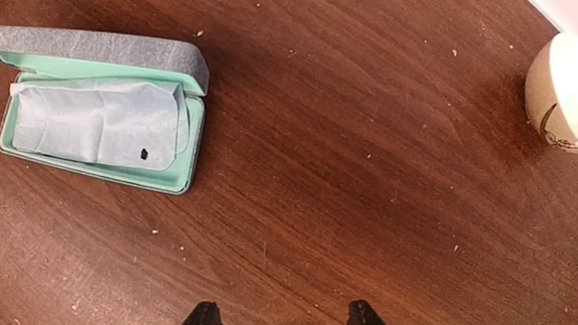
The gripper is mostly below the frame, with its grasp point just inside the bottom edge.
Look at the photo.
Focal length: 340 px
For the TCP to aim directly at the cloth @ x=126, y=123, the required in-plane correction is 4.3 in to the left and 0.2 in up.
The lateral and vertical move bringing the gripper in line with the teal case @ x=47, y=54 is 5.0 in to the left and 2.7 in up.
Depth-wise, along the approach, the teal case lies in front of the fingers by 3.6 in.
